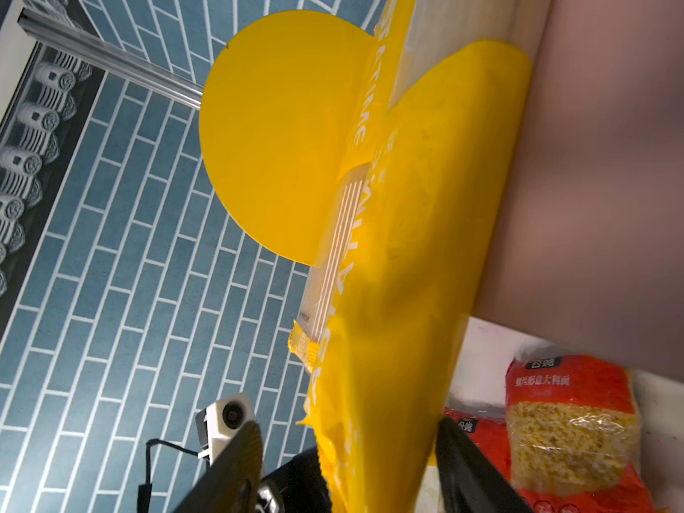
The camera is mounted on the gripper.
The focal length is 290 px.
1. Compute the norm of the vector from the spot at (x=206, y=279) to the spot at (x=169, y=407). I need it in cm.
24.4 centimeters.
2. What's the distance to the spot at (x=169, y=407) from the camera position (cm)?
56.4 centimeters.
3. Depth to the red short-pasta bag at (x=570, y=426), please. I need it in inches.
13.9 inches.
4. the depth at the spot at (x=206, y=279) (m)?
0.604 meters.
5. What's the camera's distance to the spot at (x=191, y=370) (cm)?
58.3 centimeters.
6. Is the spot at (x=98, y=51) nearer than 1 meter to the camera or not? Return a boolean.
True
